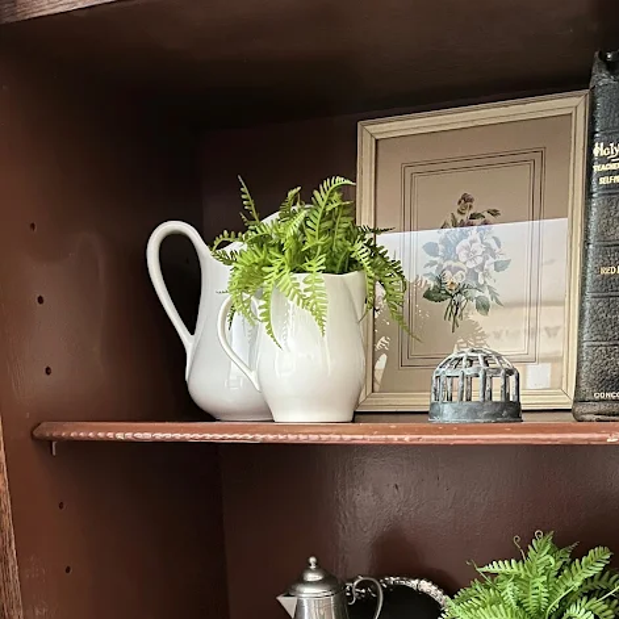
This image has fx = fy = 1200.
- the gold picture frame width (cm): 16.6
- the gold picture frame actual length (cm): 23.4
- deeper of the upper shelf at 369,433 and the gold picture frame: gold picture frame
- the white ceramic pitcher at 204,343 camera depth (cm): 89.1
